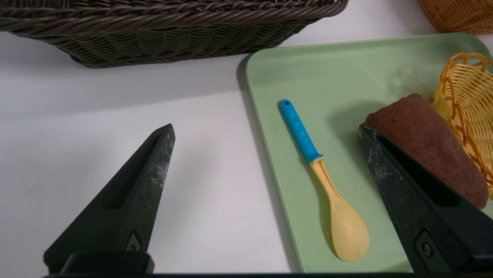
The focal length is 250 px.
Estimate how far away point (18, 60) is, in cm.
25.2
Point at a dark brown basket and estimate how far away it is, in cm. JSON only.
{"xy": [112, 33], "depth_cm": 18.9}
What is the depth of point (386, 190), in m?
0.098
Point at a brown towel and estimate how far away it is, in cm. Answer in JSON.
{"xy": [408, 121], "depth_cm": 23.8}
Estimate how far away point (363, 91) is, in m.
0.315
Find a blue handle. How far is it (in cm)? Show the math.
Location: (291, 117)
Endpoints: (281, 100), (315, 159)
Size in pixels = √((315 - 281)² + (159 - 100)²) = 68 px
Physical size ≈ 7.5 cm
Distance from the camera = focal length · physical size / size in pixels = 250 · 7.5 / 68 = 27.6 cm
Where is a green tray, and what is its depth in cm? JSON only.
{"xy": [341, 79], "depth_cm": 31.5}
